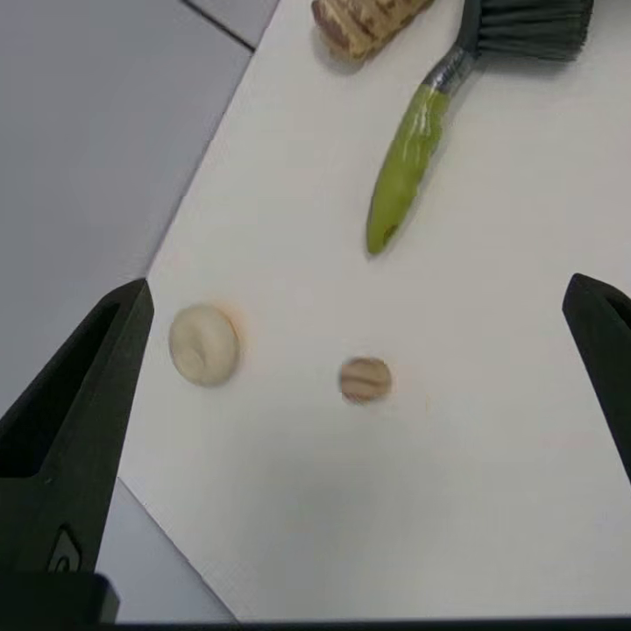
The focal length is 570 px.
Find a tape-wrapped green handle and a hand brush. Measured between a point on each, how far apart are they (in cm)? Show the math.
Tape-wrapped green handle: at (413, 147), depth ~ 38.1 cm
Hand brush: at (534, 29), depth ~ 34.0 cm
Offset in the image plane ~ 9.0 cm
Depth offset = 38.1 - 34.0 = 4.1 cm
Straight-line distance = sqrt(offset in the image plane**2 + depth offset**2) = sqrt(9.0**2 + 4.1**2) = 9.9 cm
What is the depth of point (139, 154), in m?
0.467
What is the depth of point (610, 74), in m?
0.343
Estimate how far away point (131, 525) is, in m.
0.512
